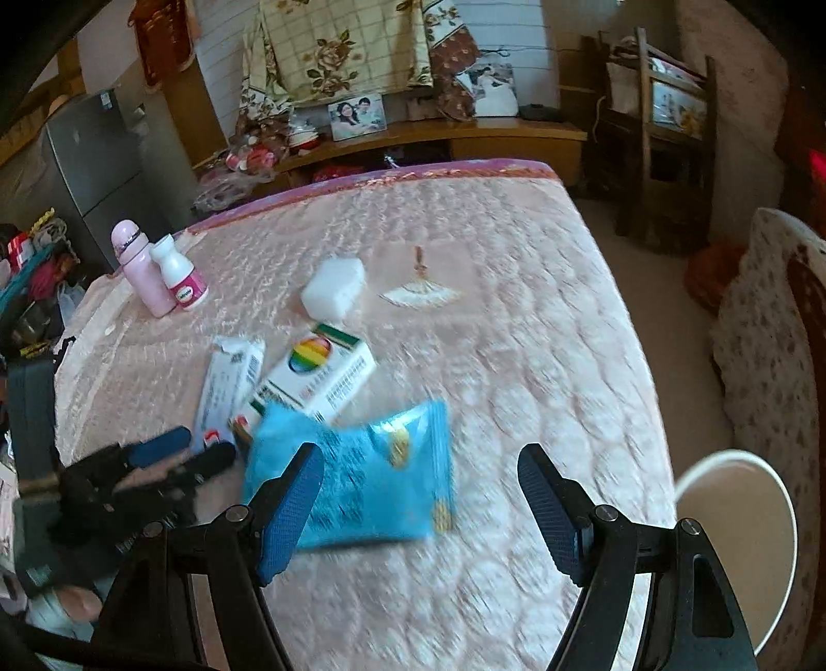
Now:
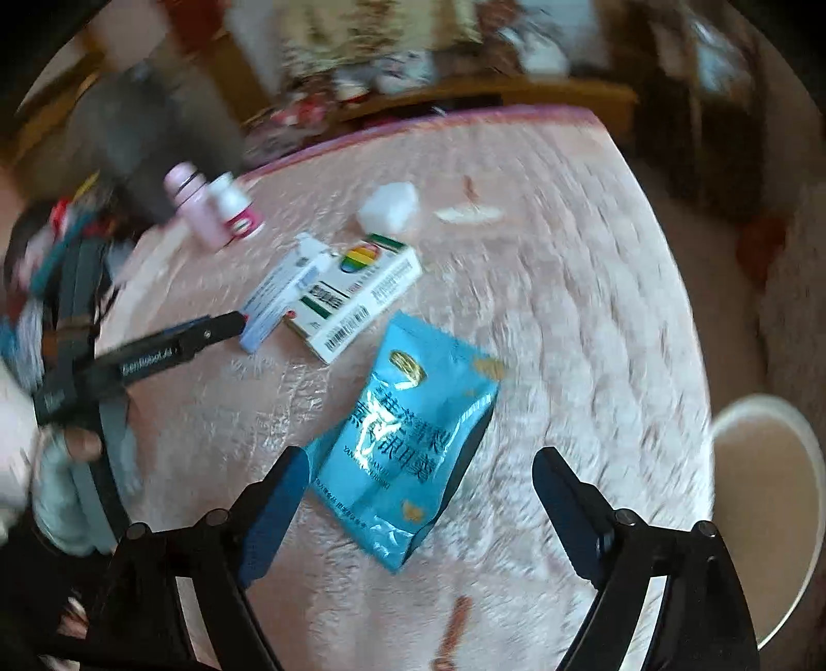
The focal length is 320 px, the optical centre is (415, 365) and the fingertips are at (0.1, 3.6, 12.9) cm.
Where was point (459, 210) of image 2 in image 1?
[409, 289]
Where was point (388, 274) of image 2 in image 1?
[342, 375]
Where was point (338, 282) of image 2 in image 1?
[288, 384]
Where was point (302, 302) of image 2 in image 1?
[252, 406]
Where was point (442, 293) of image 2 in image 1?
[394, 395]
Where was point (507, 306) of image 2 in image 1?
[463, 409]
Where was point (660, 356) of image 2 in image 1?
[624, 452]
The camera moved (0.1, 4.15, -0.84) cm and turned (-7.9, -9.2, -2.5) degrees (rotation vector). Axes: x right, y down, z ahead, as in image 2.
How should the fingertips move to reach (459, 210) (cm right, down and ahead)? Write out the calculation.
Same point in image 1: (409, 289)
Lens distortion: too large to triangulate
Depth ~ 27.9 cm
Right of the camera ~ 4.2 cm
Down from the camera ~ -14.9 cm
From the fingertips = (right, down, depth) - fingertips = (4.2, -14.9, 27.9) - (0.1, 3.6, 12.9) = (4.1, -18.5, 15.0) cm
Would closing now pinch that exact spot? no
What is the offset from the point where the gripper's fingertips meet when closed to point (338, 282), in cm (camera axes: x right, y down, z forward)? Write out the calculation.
Same point in image 1: (288, 384)
Lens distortion: too large to triangulate
Depth ~ 22.2 cm
Right of the camera ~ -5.6 cm
Down from the camera ~ -6.1 cm
From the fingertips = (right, down, depth) - fingertips = (-5.6, -6.1, 22.2) - (0.1, 3.6, 12.9) = (-5.7, -9.7, 9.3) cm
Would closing now pinch that exact spot? no
